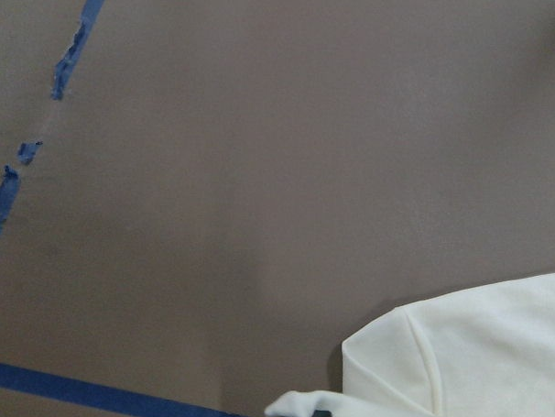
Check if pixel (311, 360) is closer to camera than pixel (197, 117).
yes
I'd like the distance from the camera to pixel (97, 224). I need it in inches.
8.8 inches
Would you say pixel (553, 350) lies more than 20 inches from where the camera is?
no
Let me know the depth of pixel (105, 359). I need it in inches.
8.0 inches
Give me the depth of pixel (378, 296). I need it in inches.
9.2 inches
